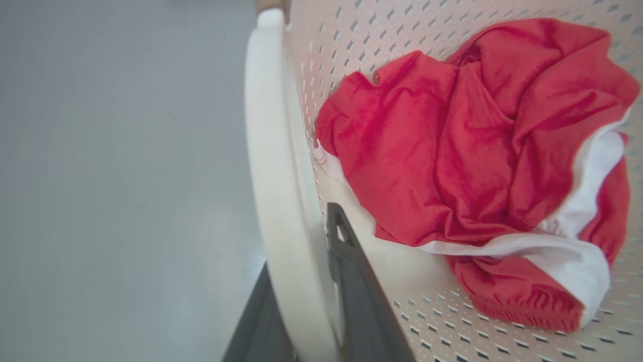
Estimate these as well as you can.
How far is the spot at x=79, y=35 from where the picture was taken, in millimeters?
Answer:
Around 376 millimeters.
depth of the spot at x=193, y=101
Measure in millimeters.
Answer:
Around 287 millimeters.
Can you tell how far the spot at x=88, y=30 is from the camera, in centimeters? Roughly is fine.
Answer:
Around 37 centimeters.
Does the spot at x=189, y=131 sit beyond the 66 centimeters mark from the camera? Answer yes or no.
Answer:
No.
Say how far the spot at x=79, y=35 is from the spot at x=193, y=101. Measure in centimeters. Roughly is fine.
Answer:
Around 30 centimeters.
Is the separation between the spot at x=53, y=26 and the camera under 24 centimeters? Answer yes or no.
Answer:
No.
